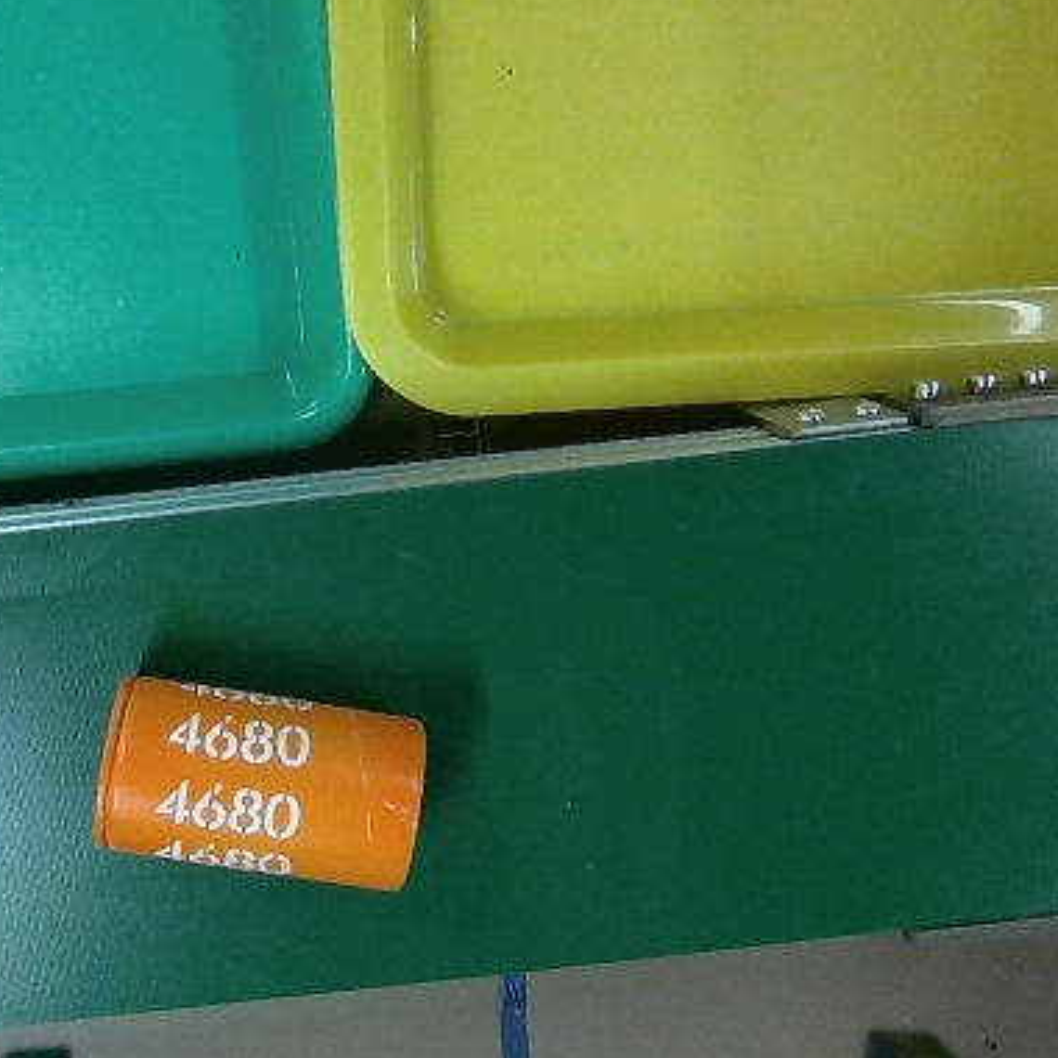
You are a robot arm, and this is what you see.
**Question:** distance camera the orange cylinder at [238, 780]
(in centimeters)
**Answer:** The camera is 32.9 cm from the orange cylinder at [238, 780].

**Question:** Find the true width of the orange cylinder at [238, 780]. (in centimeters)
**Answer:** I'd put it at 4.4 cm.

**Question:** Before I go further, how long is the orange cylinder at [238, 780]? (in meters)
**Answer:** It measures roughly 0.081 m.

